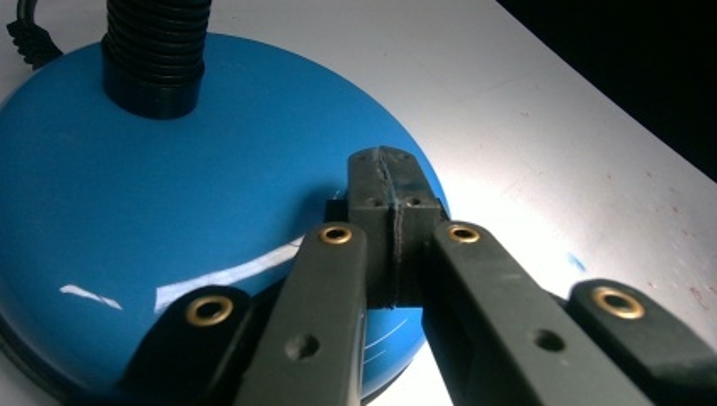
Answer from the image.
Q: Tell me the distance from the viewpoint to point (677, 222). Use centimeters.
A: Roughly 28.8 centimeters from the viewpoint.
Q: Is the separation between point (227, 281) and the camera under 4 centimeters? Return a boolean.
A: false
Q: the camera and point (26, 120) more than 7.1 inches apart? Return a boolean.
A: false
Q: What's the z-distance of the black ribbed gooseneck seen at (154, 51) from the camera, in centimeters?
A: About 8.9 centimeters from the camera.
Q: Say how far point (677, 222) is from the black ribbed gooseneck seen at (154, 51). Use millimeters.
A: I'd say 365 millimeters.
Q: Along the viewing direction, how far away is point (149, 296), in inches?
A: Somewhere near 3.0 inches.
